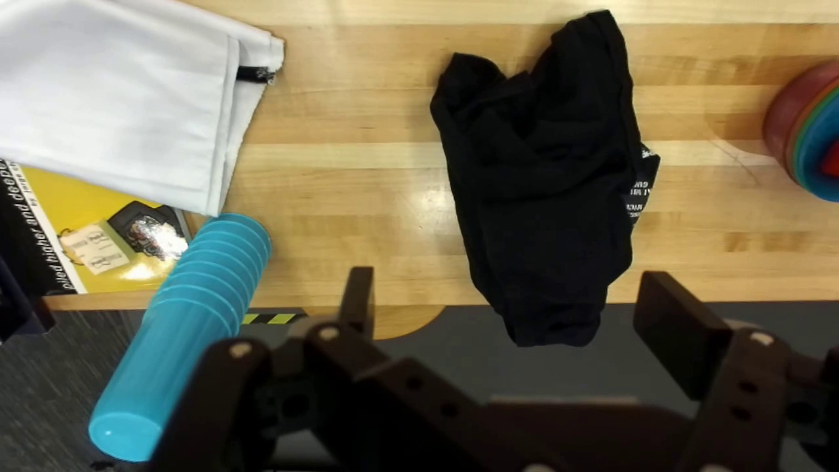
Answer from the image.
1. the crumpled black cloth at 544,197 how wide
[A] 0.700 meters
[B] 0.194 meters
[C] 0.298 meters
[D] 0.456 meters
[B] 0.194 meters
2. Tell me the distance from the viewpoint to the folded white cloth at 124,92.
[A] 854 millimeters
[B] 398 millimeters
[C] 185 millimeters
[B] 398 millimeters
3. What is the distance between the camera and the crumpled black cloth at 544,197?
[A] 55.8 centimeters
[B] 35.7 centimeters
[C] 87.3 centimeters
[B] 35.7 centimeters
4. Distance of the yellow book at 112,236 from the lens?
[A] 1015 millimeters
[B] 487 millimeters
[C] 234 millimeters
[B] 487 millimeters
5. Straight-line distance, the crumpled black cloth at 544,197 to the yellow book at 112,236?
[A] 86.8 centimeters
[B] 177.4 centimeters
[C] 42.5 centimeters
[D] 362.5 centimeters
[C] 42.5 centimeters
